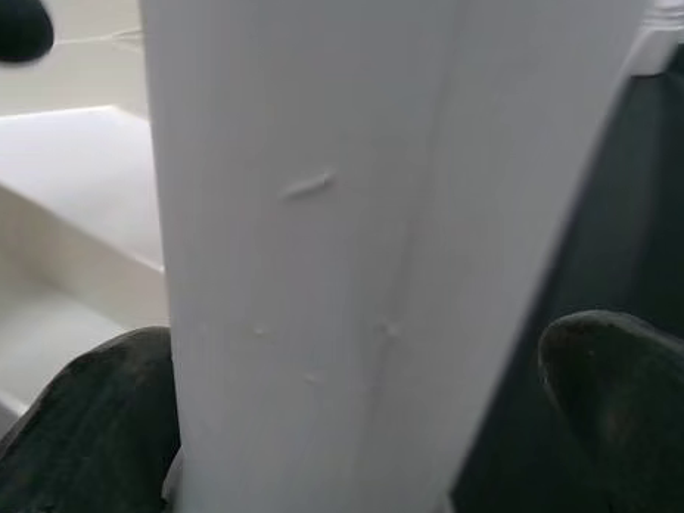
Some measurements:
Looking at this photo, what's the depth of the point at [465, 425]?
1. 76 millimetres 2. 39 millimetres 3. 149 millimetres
1
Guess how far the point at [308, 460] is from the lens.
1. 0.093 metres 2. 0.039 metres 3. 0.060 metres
3
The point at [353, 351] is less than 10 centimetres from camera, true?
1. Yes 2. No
1
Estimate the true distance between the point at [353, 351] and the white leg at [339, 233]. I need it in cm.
1.1 centimetres
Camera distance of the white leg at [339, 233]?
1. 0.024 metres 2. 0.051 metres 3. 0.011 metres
2
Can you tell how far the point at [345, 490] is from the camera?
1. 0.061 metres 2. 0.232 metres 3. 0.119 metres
1
